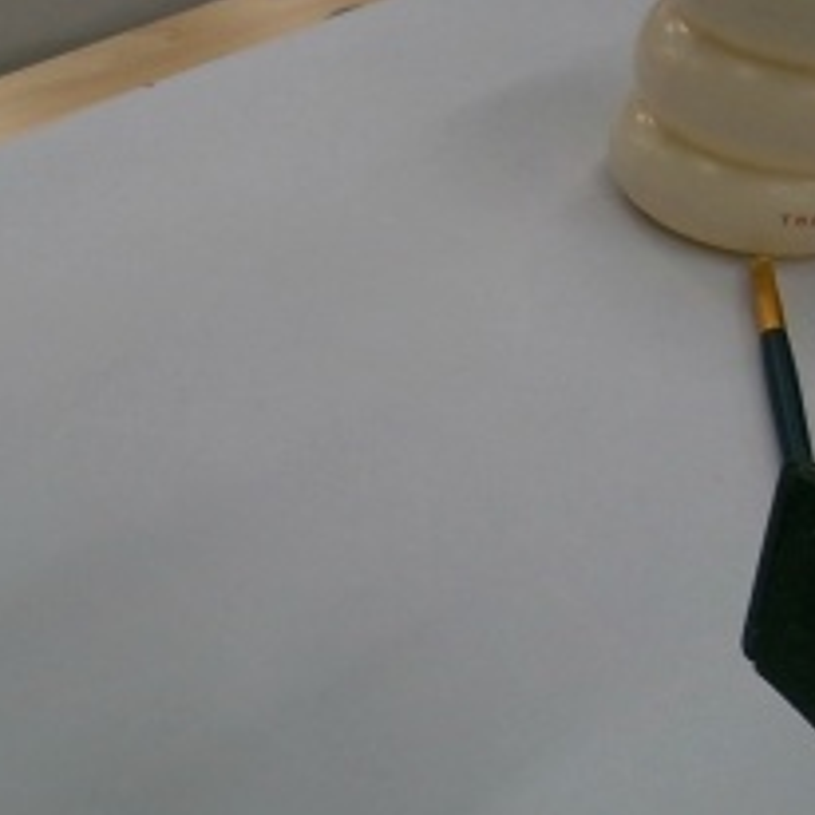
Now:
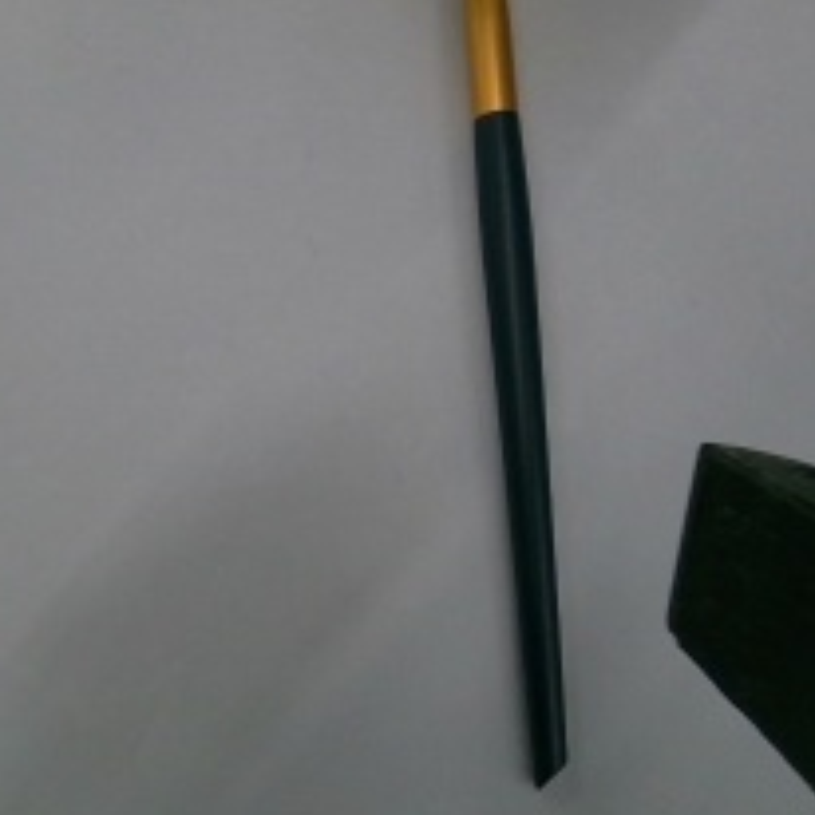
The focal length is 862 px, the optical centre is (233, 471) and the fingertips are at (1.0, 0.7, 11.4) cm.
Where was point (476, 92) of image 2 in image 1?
[758, 315]
